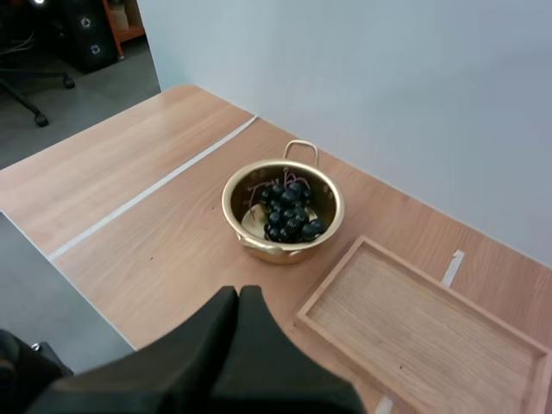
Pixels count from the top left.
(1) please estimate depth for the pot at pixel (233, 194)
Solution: approximately 465 millimeters
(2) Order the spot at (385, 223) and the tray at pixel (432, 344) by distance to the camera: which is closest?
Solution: the tray at pixel (432, 344)
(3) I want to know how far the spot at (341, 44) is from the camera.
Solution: approximately 488 millimeters
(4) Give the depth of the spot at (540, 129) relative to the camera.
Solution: approximately 394 millimeters
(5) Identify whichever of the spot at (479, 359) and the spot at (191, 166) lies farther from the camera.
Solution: the spot at (191, 166)
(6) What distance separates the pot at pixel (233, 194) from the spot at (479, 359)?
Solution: approximately 367 millimeters
